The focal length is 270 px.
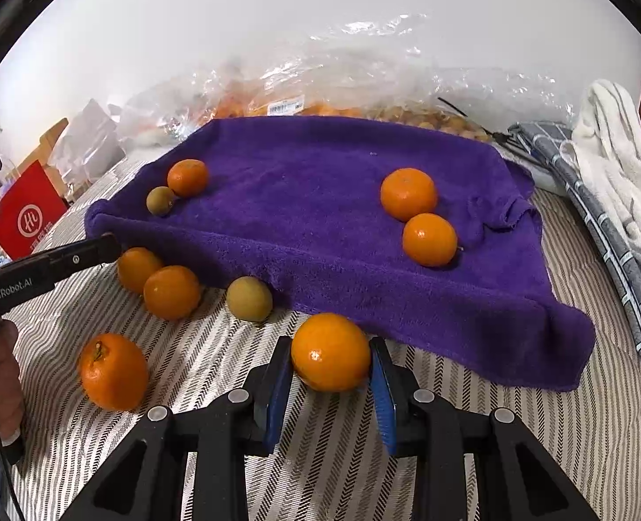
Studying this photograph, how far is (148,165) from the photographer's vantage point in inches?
8.93

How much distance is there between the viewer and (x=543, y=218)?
0.198 metres

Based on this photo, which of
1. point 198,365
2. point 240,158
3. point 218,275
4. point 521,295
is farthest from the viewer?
point 240,158

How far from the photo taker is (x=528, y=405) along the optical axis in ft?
0.311

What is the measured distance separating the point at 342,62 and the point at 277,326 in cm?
36.2

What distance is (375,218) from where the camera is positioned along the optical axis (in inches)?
7.47

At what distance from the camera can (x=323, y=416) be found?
0.107 meters

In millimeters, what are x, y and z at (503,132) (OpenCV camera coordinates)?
(246, -178, 279)

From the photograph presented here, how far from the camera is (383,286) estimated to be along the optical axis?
116 millimetres

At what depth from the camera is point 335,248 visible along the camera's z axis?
0.173 meters

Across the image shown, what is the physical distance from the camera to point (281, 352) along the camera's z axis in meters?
0.102

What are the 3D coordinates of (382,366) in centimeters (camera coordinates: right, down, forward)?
(2.3, 3.8, 9.2)

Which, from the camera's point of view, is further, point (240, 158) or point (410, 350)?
point (240, 158)

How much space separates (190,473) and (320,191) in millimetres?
211

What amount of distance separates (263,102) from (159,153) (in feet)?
0.587

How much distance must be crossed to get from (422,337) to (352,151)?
210 mm

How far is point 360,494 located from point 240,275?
4.87 inches

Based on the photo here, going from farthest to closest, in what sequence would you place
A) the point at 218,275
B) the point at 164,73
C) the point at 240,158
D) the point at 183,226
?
the point at 164,73 → the point at 240,158 → the point at 183,226 → the point at 218,275

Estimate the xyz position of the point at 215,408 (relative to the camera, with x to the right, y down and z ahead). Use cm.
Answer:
(-3.2, 4.3, 6.8)

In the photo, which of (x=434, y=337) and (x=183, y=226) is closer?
(x=434, y=337)

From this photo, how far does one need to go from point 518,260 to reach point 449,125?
241 mm

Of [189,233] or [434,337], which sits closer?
[434,337]

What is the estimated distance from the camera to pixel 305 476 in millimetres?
88
